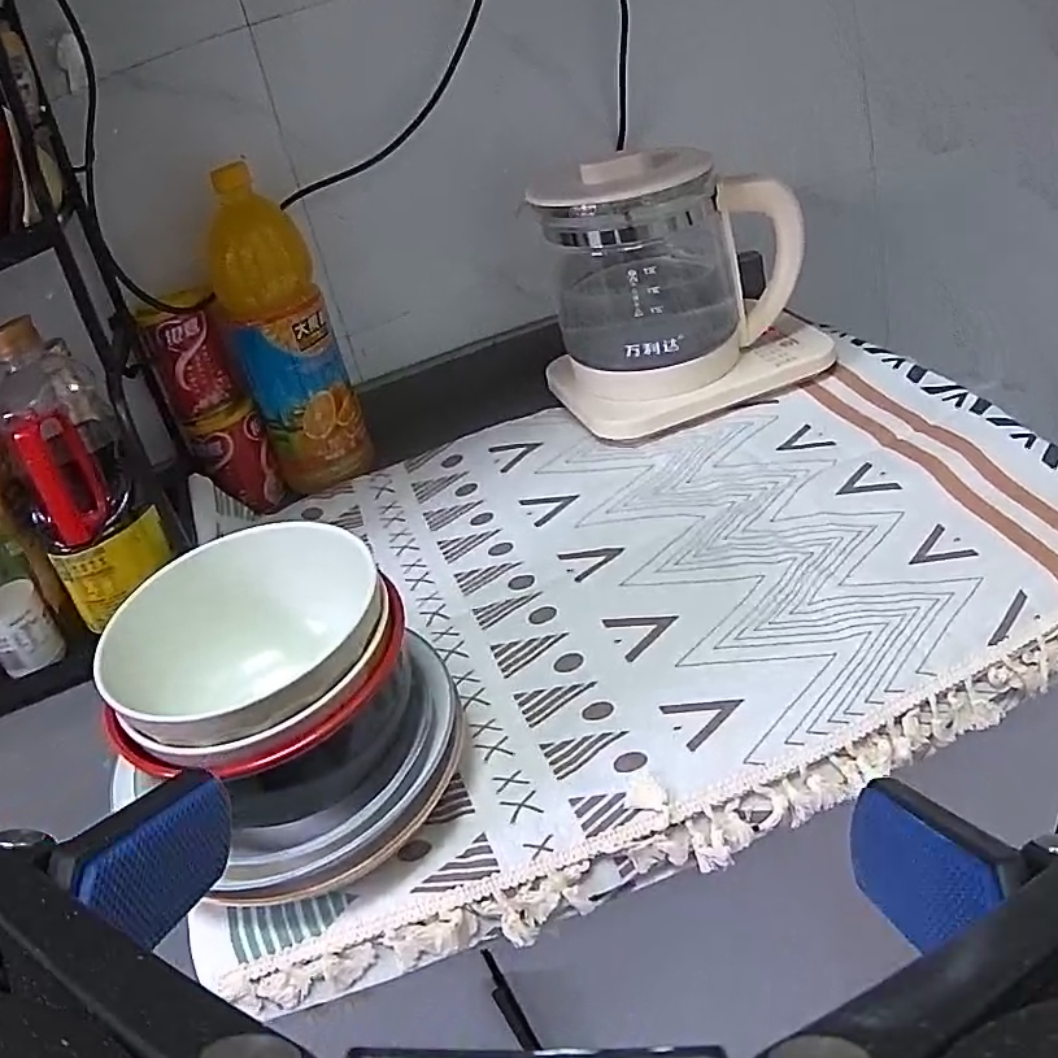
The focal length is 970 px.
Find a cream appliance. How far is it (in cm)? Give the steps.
Pixel: (664, 334)
Edge pixels: (639, 152), (703, 416)
Size in pixels = √((703 − 639)² + (416 − 152)²) = 272 px
Physical size ≈ 21.6 cm
Depth = focal length × physical size / size in pixels = 970 × 21.6 / 272 = 77.0 cm
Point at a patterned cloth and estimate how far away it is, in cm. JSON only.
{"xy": [692, 632], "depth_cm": 57.2}
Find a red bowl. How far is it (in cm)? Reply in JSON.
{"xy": [325, 726], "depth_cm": 42.1}
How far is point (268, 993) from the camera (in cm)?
43.8
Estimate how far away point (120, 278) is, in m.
0.681
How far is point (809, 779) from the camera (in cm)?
49.0
